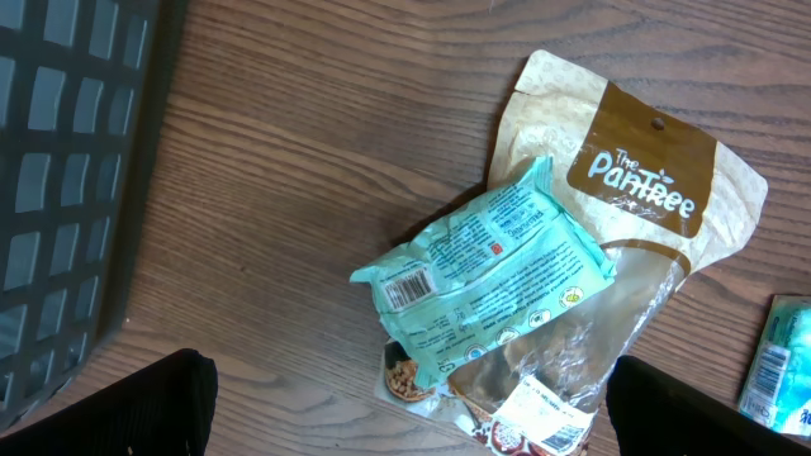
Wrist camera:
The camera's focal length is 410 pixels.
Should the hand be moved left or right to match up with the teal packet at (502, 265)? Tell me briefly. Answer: Looks like right.
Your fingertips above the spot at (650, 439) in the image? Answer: Yes.
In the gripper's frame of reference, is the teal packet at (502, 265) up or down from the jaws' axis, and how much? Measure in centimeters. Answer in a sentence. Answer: Shift 3.9 centimeters down.
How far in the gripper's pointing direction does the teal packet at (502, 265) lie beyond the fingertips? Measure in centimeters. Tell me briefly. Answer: Still 11.4 centimeters.
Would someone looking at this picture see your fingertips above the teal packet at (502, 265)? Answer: No.
